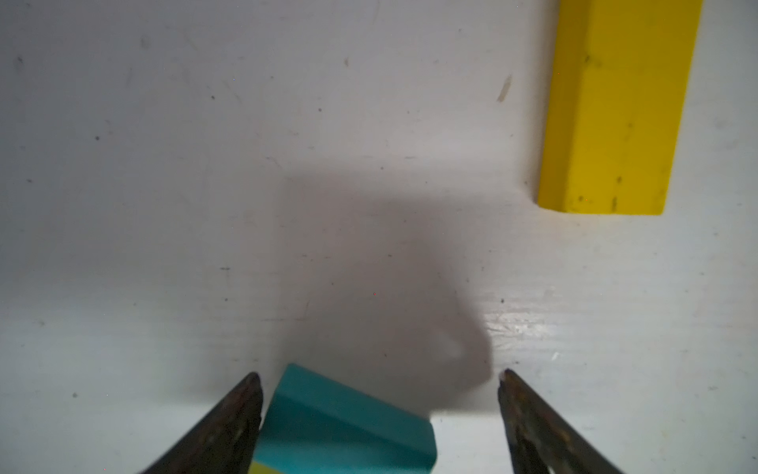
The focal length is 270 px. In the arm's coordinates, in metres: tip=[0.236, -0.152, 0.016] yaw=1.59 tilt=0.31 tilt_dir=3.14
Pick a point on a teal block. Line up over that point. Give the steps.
Teal block: pixel (344, 422)
Where the gripper would land: (377, 369)
Offset right in the picture: about -0.011 m
Offset up in the picture: about -0.009 m
Picture right, in the arm's axes = (cos(yaw), sin(yaw)) = (cos(1.59), sin(1.59)) = (-0.019, 1.000)
Picture up, in the arm's axes = (-sin(yaw), cos(yaw)) = (-1.000, -0.019)
Move = offset right * picture right + offset up * picture up = -0.011 * (-0.019, 1.000) + (-0.009) * (-1.000, -0.019) = (0.009, -0.011) m
Goal = tip + move = (0.236, -0.152) + (0.009, -0.011) = (0.245, -0.163) m
Distance to move = sqrt(0.009^2 + (-0.011)^2) = 0.014 m
Lined up to begin with (within 0.02 m)? 0.014 < 0.02, so yes
